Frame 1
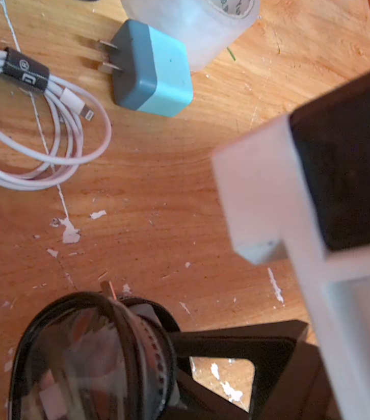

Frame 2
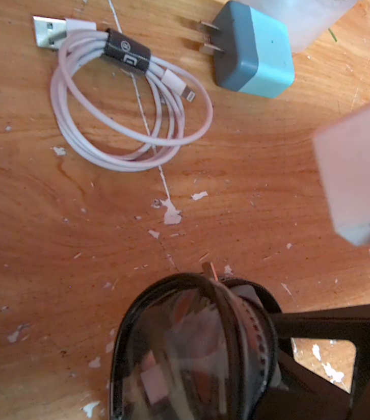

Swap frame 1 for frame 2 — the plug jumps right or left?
Right.

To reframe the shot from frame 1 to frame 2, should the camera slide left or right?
Left.

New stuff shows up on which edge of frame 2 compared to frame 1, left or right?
Left.

